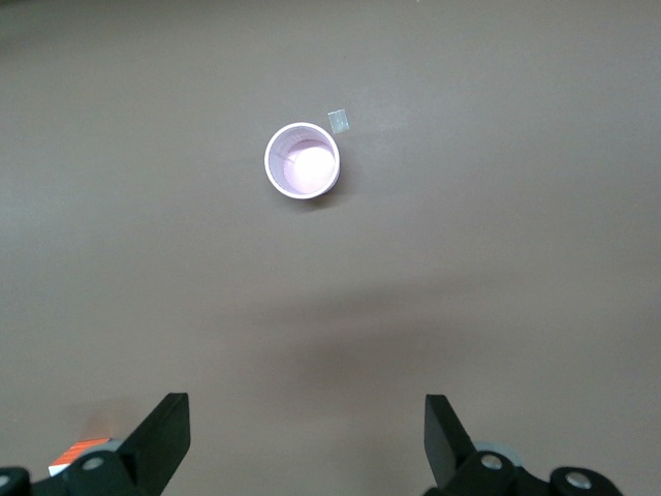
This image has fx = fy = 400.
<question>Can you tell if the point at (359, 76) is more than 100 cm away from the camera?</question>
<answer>no</answer>
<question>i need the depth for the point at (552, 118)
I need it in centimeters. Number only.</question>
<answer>53.7</answer>
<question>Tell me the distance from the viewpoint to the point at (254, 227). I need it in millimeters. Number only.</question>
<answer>580</answer>
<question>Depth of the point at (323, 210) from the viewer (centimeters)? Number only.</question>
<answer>57.1</answer>
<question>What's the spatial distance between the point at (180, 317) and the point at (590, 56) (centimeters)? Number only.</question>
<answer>67.9</answer>
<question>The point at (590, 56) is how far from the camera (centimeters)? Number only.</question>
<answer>52.2</answer>
